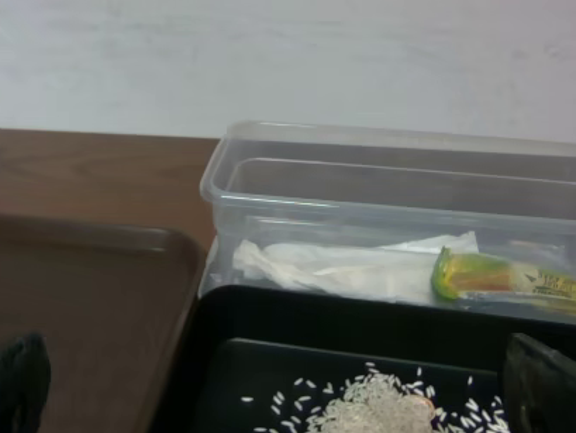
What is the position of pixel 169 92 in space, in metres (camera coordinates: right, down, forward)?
(-0.155, -0.162, 0.586)

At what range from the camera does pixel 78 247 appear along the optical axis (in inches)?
15.59

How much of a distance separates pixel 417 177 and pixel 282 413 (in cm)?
22.8

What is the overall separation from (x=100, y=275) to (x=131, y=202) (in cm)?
12.0

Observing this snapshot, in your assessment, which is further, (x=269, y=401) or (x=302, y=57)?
(x=302, y=57)

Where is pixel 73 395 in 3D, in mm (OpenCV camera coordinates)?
(-129, 108, 271)

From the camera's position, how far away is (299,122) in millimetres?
607

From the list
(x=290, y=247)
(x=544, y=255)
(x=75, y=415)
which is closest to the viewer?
(x=75, y=415)

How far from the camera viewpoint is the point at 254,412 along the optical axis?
270mm

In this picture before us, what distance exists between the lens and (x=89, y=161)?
1.772 feet

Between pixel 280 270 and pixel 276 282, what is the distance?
11mm

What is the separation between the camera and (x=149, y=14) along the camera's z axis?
1.758 feet

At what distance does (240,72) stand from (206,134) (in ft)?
0.320

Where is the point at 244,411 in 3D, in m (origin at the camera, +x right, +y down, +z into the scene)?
(-0.026, 0.115, 0.271)

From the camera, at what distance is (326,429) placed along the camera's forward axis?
26.3cm

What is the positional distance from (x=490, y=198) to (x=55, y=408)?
368 mm

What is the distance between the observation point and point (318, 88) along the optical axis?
0.582m

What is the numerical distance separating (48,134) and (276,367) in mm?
488

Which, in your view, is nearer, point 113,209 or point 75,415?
point 75,415

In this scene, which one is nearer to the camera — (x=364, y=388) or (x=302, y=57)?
(x=364, y=388)

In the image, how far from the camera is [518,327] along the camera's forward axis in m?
0.293

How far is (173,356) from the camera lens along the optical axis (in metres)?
0.258

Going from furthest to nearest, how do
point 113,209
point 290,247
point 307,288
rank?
point 113,209
point 307,288
point 290,247
